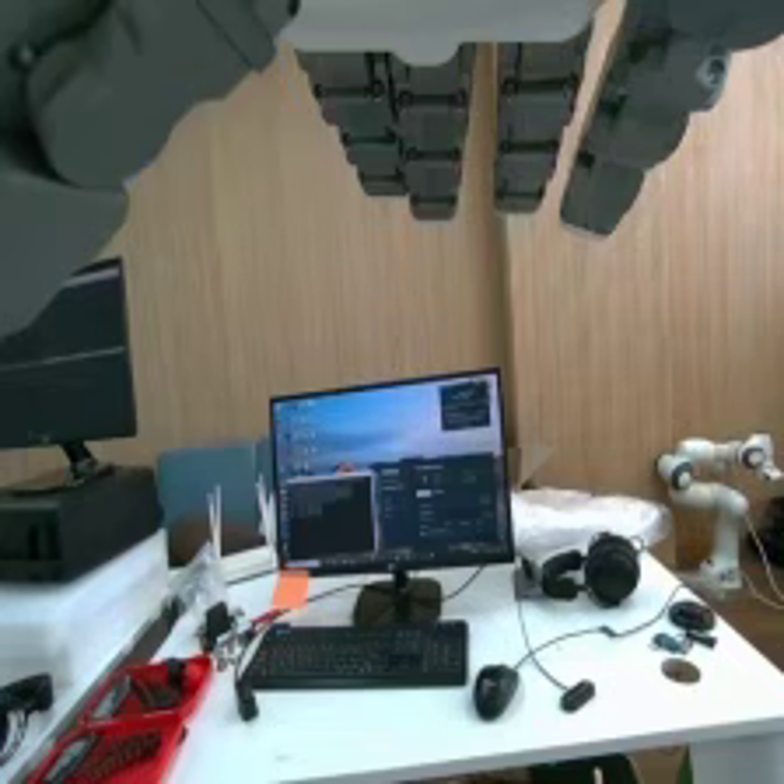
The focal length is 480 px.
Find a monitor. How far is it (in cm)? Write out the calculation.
Pixel: (400, 477)
Edges: (278, 493), (504, 476)
Size in pixels = √((504 - 278)² + (493 - 476)²) = 227 px
Actual size ≈ 52.8 cm
Distance from the camera = focal length · actual size / size in pixels = 480 · 52.8 / 227 = 111.6 cm
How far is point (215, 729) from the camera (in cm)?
83.7
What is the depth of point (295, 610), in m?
1.168
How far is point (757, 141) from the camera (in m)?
2.654
